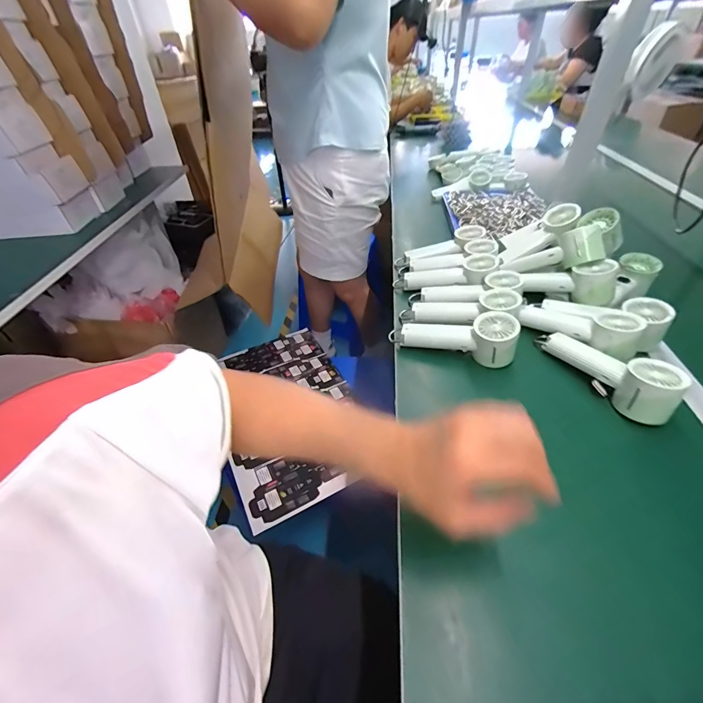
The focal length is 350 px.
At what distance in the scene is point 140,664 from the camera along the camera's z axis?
192 millimetres

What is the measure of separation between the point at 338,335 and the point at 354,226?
0.704 metres

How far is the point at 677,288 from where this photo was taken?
1.037 meters

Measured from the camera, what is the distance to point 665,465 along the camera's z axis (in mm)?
436

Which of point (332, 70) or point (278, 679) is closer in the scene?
point (278, 679)

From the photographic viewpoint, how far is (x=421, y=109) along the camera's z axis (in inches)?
83.15

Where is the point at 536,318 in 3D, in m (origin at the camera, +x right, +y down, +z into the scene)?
(0.307, -0.055, 0.586)

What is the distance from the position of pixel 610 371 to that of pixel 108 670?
59.0cm

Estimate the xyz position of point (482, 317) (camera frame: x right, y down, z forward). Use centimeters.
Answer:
(20.2, -5.2, 54.4)

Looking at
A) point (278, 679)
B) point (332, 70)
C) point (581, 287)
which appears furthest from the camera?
point (332, 70)

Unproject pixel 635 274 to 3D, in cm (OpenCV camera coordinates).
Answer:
(51.9, -14.1, 64.5)

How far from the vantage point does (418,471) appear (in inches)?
12.36

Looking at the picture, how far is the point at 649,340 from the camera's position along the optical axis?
543 millimetres

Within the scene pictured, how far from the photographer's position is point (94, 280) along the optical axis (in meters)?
1.401

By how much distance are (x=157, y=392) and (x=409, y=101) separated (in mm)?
2345

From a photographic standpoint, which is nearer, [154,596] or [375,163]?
[154,596]

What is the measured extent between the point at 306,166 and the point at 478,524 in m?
0.950

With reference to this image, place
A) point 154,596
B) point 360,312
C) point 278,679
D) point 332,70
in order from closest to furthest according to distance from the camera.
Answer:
point 154,596, point 278,679, point 332,70, point 360,312

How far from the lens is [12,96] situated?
83.2 centimetres

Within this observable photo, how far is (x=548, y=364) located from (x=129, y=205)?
1272 mm

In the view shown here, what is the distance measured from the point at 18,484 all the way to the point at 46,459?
0.049 ft

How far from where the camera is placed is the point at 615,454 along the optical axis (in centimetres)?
46.8
